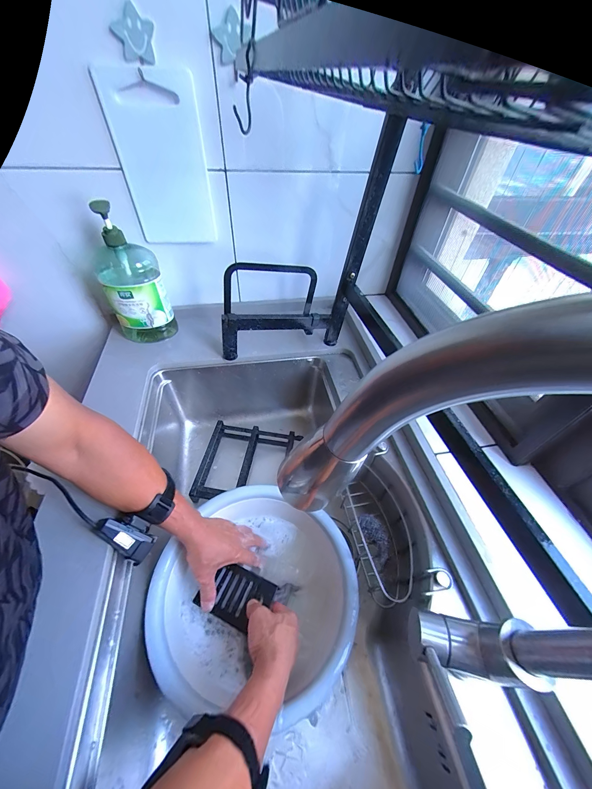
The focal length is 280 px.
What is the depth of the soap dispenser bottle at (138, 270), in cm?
60.0
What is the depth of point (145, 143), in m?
0.529
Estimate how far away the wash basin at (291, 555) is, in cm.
48.3
